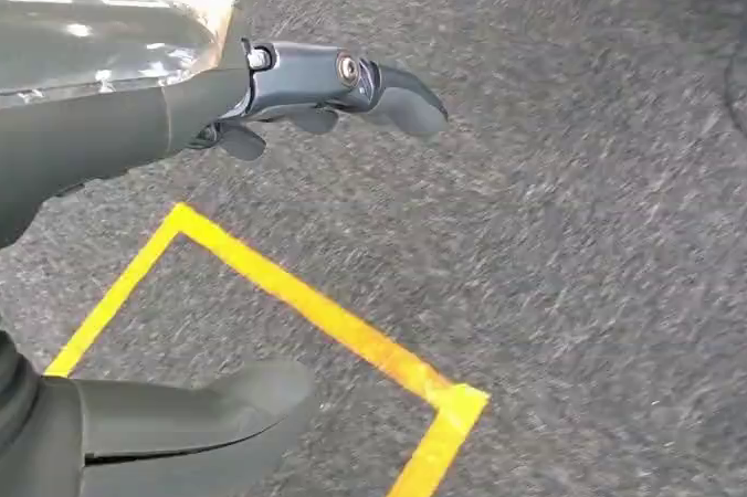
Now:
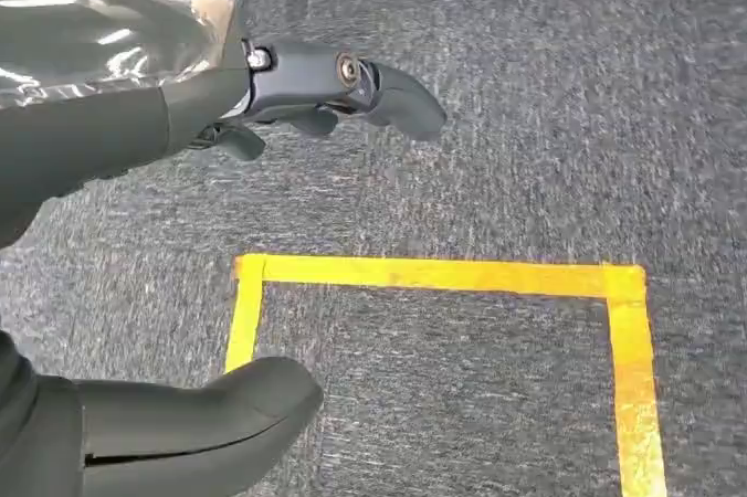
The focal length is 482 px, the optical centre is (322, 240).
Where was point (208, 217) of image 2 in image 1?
hidden
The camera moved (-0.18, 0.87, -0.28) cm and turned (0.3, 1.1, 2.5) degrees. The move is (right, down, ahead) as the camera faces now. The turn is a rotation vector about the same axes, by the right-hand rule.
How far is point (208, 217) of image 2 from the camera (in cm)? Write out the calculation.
Match in image 1: hidden, so can't triangulate
Depth ≈ 60.4 cm
